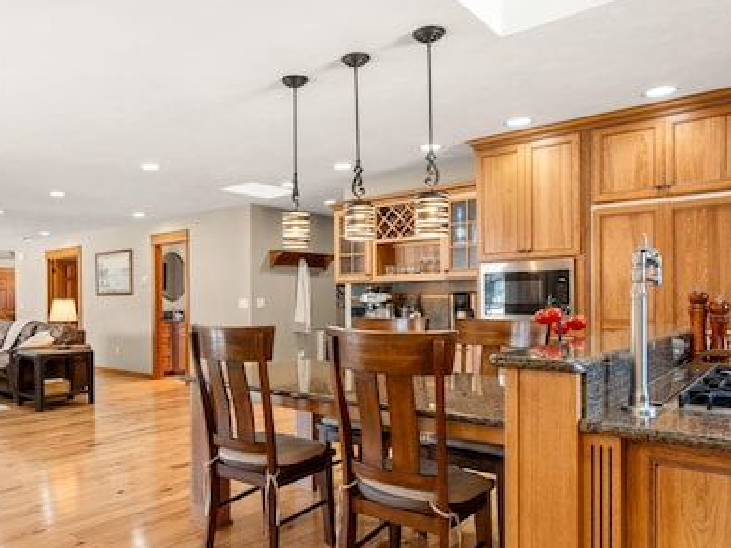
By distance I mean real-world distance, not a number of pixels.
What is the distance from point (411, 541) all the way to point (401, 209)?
3.34m

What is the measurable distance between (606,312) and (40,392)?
4.97 metres

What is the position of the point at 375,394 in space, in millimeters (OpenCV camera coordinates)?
(26, 410, 2067)

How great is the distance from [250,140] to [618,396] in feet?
10.3

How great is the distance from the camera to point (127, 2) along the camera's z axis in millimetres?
2152

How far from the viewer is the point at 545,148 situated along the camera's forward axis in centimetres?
431

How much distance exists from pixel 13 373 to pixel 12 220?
2.77m

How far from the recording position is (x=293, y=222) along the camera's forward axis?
3.33m

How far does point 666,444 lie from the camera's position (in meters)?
1.54

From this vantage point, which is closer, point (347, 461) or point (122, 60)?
point (347, 461)

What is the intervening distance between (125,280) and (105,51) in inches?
253

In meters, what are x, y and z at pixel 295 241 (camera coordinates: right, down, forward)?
(-0.41, -0.19, 3.41)

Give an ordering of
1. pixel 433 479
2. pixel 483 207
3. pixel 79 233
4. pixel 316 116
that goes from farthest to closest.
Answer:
1. pixel 79 233
2. pixel 483 207
3. pixel 316 116
4. pixel 433 479

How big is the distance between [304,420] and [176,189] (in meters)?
3.33

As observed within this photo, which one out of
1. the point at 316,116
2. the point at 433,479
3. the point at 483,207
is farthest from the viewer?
the point at 483,207

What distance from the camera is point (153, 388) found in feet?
23.2

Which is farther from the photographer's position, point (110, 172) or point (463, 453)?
point (110, 172)

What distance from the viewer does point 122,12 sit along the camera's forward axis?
7.28 ft

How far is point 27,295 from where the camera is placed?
410 inches

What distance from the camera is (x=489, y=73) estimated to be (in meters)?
3.17

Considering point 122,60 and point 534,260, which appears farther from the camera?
point 534,260

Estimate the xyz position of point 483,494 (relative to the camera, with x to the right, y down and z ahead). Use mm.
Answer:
(406, 782, 2206)

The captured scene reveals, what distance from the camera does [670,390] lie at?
6.81 ft
